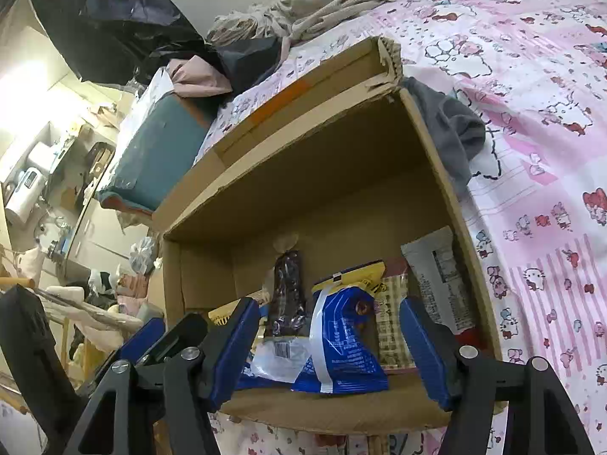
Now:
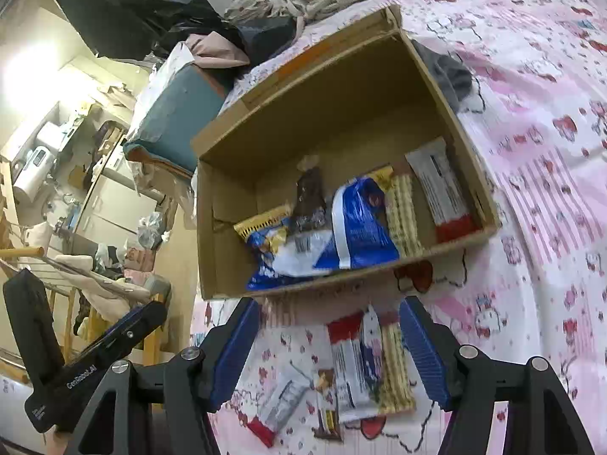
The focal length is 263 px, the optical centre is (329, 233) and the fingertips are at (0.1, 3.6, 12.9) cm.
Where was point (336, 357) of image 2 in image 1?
out of view
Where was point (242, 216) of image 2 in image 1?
[217, 302]
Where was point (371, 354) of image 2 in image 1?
out of view
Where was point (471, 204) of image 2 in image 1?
[477, 319]
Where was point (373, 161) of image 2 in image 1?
[362, 255]
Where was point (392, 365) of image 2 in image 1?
out of view
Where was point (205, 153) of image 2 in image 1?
[169, 231]
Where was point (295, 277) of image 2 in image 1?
[275, 381]
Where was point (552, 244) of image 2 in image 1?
[564, 359]
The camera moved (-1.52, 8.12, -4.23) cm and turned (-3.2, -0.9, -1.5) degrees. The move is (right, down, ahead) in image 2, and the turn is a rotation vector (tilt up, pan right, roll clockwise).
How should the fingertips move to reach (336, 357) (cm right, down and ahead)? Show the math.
Same point in image 1: out of view, so can't triangulate
Depth ~ 23.2 cm
Right of the camera ~ 0.7 cm
Down from the camera ~ 11.9 cm
From the fingertips = (right, down, depth) - fingertips = (0.7, 11.9, 23.2) - (0.1, 3.6, 12.9) = (0.6, 8.3, 10.3) cm
Between the fingers? no
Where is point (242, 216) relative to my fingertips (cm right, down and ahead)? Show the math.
Same point in image 1: (217, 302)
Lens distortion: too large to triangulate
Depth ~ 34.0 cm
Right of the camera ~ -11.7 cm
Down from the camera ~ -2.4 cm
From the fingertips = (right, down, depth) - fingertips = (-11.7, -2.4, 34.0) - (0.1, 3.6, 12.9) = (-11.8, -6.0, 21.1) cm
Between the fingers? no
